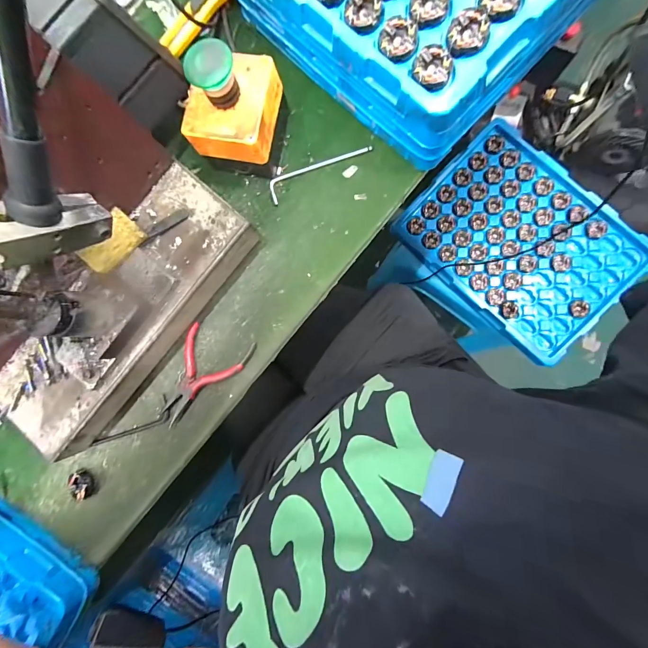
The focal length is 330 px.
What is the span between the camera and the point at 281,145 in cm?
34.2

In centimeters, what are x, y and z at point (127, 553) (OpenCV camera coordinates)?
(-38.0, 44.4, 63.1)

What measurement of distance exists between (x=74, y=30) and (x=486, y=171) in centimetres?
59.8

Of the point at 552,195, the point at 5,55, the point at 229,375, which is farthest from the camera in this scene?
the point at 552,195

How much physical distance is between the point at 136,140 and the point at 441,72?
0.258m

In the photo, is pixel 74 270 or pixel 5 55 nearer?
pixel 5 55

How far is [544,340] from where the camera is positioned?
0.572m

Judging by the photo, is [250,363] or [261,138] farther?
[250,363]

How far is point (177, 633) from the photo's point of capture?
0.365 metres

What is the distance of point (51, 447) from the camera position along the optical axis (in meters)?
0.312

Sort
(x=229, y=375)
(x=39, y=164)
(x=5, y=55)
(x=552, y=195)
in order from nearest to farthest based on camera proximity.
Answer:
1. (x=5, y=55)
2. (x=39, y=164)
3. (x=229, y=375)
4. (x=552, y=195)

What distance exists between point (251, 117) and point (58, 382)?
304 mm

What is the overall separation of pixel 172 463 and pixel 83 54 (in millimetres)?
359

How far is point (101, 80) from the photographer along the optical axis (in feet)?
0.777

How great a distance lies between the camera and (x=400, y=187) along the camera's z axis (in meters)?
0.330

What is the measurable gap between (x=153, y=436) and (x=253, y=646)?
8.56 inches

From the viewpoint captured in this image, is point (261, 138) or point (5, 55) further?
point (261, 138)

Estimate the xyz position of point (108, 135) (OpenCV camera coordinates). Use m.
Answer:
(-0.171, -0.150, 0.260)

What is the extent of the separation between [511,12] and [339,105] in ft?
0.508

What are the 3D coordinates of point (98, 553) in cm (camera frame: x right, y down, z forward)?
(-25.2, 25.6, 36.5)

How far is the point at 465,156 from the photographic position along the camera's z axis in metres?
0.591

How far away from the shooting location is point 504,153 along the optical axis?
58.6cm

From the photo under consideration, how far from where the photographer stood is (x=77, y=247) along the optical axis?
197 mm
